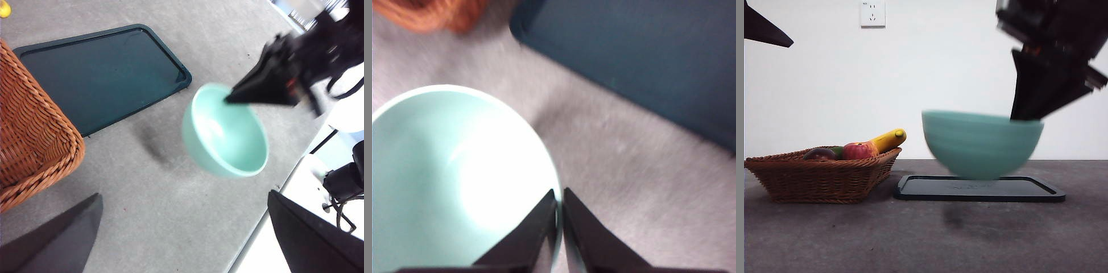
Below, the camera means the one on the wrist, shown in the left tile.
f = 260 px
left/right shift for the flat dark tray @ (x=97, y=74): left by 14.2 centimeters
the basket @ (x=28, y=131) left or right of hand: left
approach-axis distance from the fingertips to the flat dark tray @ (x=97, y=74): 31.5 centimeters
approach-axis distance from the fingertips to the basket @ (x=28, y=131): 17.5 centimeters
